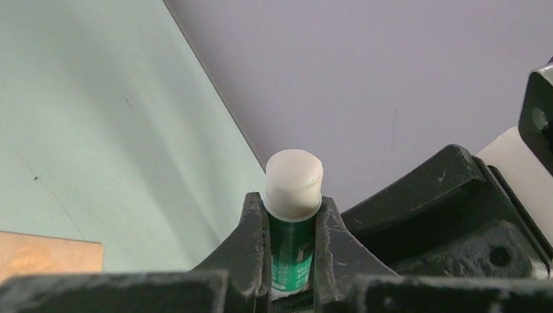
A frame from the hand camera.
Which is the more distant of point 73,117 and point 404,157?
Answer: point 404,157
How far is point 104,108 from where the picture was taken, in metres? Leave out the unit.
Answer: 0.621
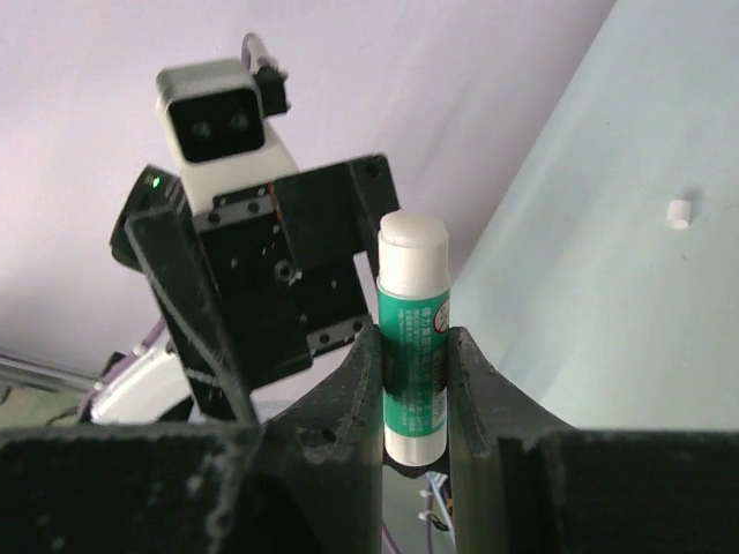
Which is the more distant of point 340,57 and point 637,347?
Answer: point 340,57
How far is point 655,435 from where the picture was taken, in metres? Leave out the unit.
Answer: 0.032
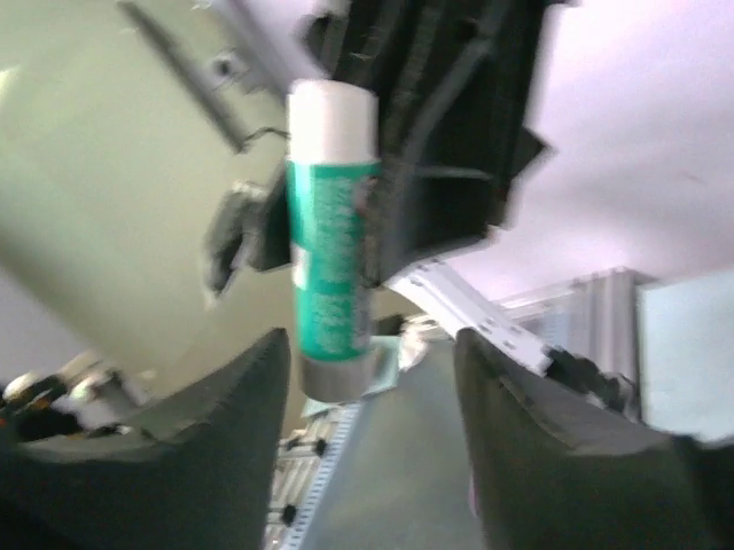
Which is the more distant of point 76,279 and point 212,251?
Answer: point 76,279
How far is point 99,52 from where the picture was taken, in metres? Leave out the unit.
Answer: 0.994
